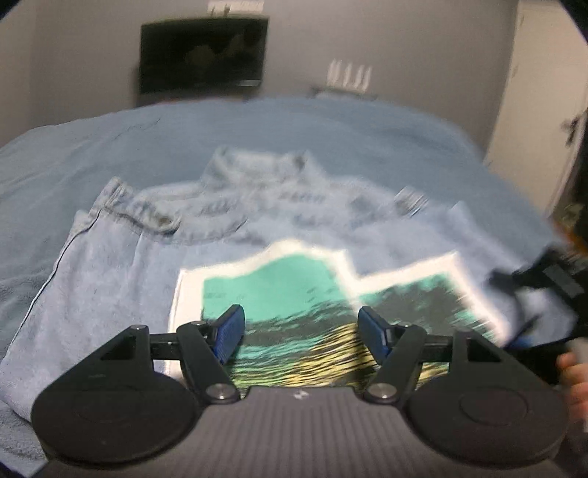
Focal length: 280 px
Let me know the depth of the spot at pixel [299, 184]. The camera is 0.374 metres from the spot at pixel [299, 184].
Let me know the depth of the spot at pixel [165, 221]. The camera is 0.268 metres from the spot at pixel [165, 221].
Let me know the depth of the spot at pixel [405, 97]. The camera is 1.880 metres from the spot at pixel [405, 97].
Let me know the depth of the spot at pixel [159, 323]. The camera is 0.194 metres from the spot at pixel [159, 323].
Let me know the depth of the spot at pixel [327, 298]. The camera is 0.203 metres from the spot at pixel [327, 298].
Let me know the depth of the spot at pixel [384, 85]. The camera is 1.795 metres from the spot at pixel [384, 85].
